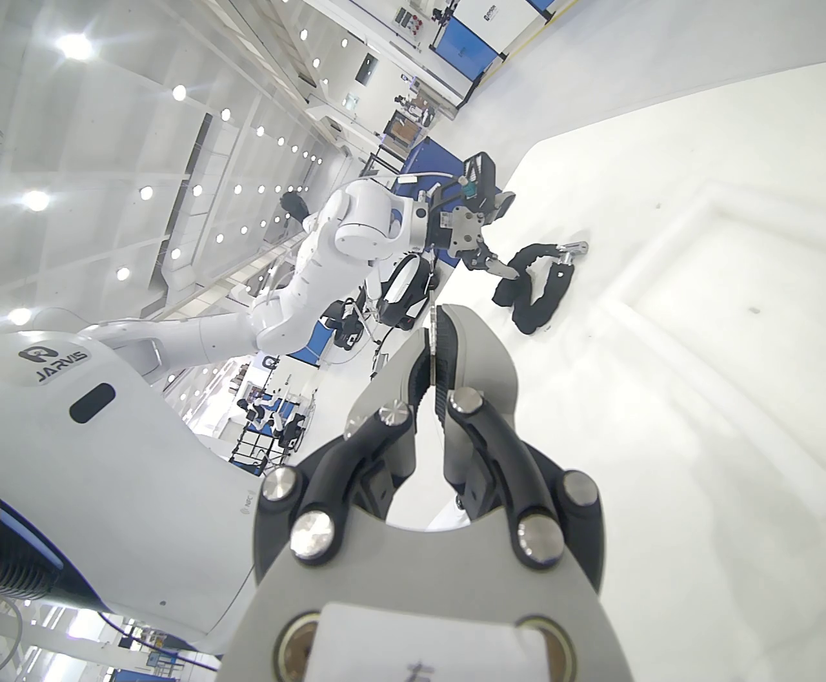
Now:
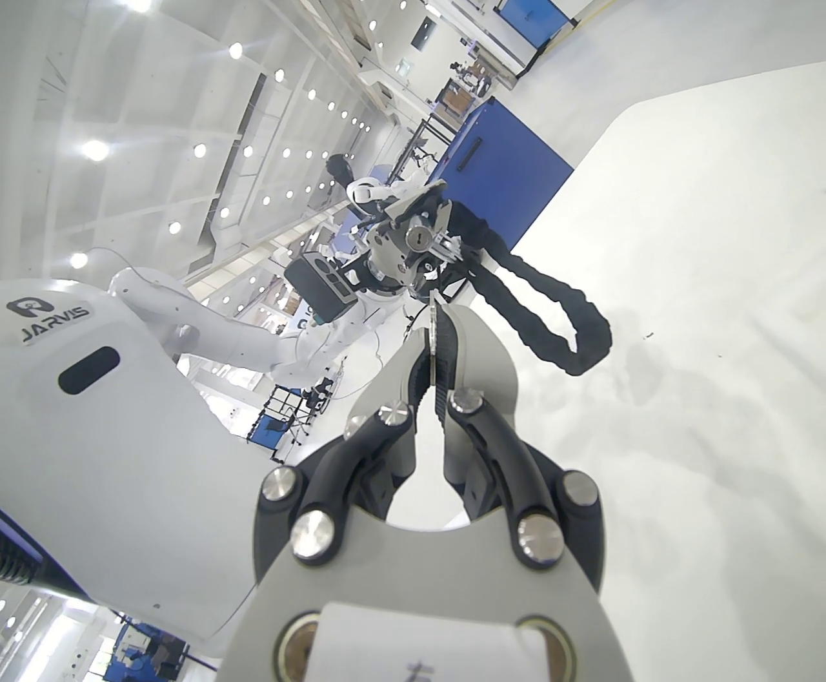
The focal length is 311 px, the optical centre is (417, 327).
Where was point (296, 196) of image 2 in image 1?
[251, 231]
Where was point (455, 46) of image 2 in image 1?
[397, 81]
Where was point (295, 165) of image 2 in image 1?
[248, 200]
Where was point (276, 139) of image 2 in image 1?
[226, 176]
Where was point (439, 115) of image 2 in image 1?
[388, 146]
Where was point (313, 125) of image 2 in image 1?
[263, 160]
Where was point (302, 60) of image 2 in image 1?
[248, 99]
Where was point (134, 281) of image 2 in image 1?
[113, 326]
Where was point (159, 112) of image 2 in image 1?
[103, 157]
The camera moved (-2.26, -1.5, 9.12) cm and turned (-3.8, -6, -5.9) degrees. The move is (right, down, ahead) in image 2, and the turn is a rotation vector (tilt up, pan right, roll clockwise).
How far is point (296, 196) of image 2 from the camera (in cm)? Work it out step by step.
Match in image 1: (251, 231)
Lens distortion: small
Corrected for the turn = (251, 231) rotated by (3.8, 6, 5.9) degrees = (299, 198)
Parallax in x = 299 - 296 = 3 px, too small to triangulate
Depth by eye ≈ 660.7 cm
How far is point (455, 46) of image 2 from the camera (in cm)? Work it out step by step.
Match in image 1: (397, 81)
Lens distortion: too large to triangulate
Depth by eye ≈ 570.1 cm
